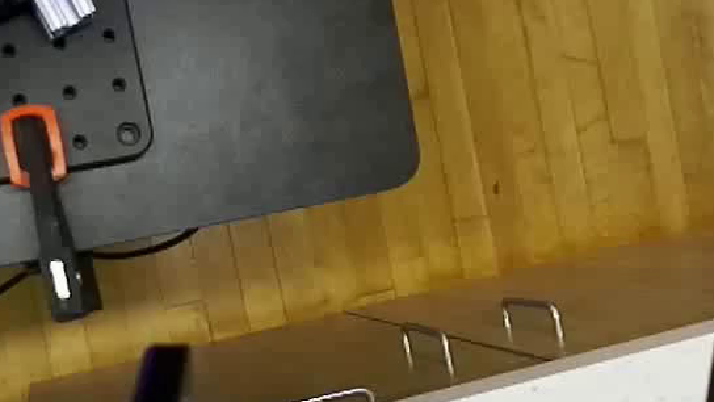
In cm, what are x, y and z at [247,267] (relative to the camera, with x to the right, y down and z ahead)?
(-15.8, 9.5, 135.5)

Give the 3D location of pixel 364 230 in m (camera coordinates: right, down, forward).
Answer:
(0.008, 0.044, 1.408)

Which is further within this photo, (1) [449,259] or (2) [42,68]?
(1) [449,259]

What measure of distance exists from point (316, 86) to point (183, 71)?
2.96 inches

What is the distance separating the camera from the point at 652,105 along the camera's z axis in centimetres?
155.6

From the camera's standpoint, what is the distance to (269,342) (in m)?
1.199

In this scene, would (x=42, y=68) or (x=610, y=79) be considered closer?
(x=42, y=68)

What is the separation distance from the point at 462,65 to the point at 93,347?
0.680 meters

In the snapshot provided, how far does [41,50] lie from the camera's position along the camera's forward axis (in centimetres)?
48.8

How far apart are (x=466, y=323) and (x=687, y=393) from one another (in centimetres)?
40.3

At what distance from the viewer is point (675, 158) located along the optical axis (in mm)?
1564

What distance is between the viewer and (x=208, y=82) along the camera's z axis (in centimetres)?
52.0

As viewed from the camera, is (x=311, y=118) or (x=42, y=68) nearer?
(x=42, y=68)

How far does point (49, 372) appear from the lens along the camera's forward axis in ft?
4.182

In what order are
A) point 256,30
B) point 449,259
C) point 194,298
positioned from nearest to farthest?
point 256,30, point 194,298, point 449,259

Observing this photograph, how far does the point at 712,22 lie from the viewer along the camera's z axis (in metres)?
1.590

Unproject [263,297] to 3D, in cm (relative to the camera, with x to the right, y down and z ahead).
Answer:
(-13.6, 13.9, 135.9)

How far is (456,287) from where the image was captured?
56.22 inches

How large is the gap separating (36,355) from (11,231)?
33.59 inches

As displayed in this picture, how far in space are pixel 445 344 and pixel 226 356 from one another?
0.354 m

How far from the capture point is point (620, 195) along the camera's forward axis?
60.40 inches

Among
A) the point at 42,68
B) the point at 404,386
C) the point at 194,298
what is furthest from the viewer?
the point at 194,298

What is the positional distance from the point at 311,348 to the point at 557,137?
0.630 m
